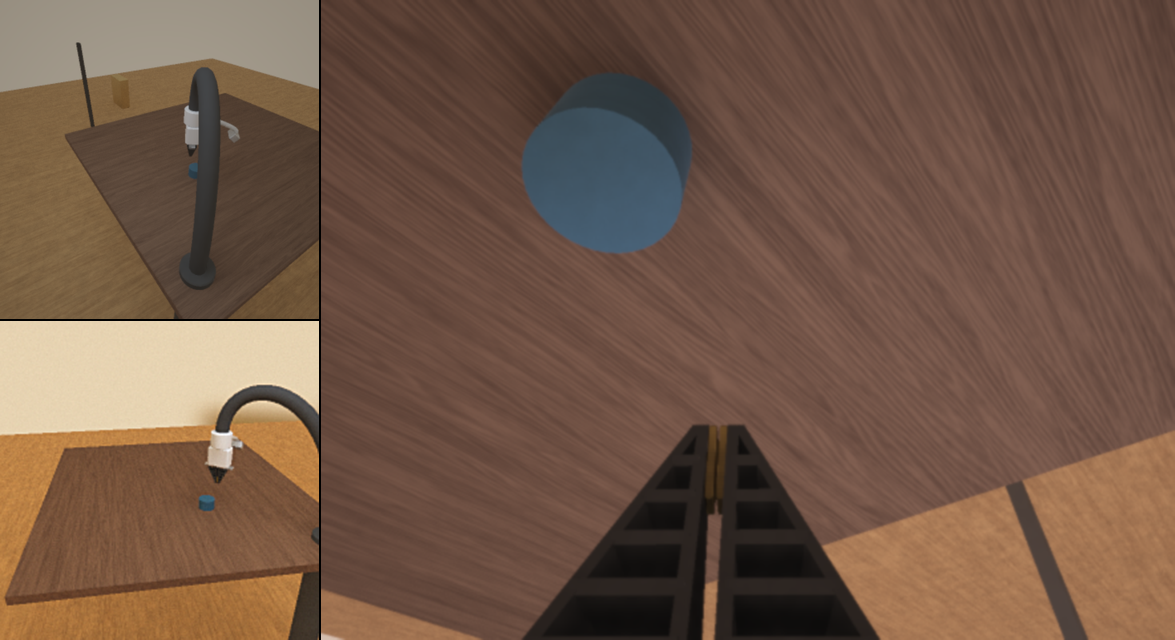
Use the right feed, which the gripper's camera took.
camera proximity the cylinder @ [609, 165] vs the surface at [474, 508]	cylinder @ [609, 165]
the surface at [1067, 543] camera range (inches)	93.6
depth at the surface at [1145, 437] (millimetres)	329
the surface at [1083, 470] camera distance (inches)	78.1
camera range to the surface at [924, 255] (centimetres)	24.1
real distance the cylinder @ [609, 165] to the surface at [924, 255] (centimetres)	14.5
